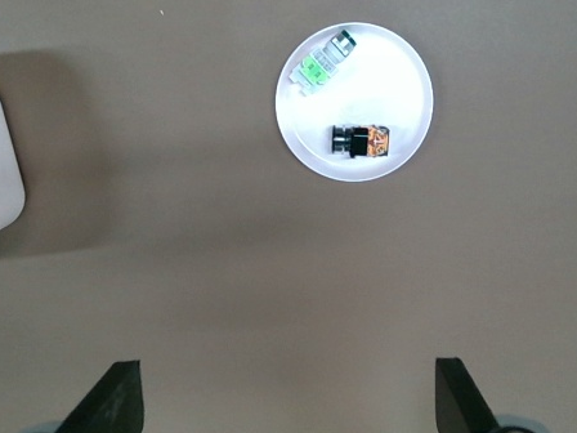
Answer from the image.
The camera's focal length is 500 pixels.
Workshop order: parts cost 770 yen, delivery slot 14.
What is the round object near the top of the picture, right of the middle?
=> A white plate
What depth does the camera see the surface at 122,304 at? Round it.
=> It's about 70 cm away.
Which is the closer of the two, the surface at 389,62 or the surface at 350,376?
=> It looks like the surface at 389,62 is nearer.
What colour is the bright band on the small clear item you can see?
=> The band is bright green.
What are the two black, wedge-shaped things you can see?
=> Your gripper's fingers
Which has the larger depth value, the surface at 311,353 or the point at 363,141?
=> The surface at 311,353 is further away.
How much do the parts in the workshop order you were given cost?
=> The parts cost 770 yen.
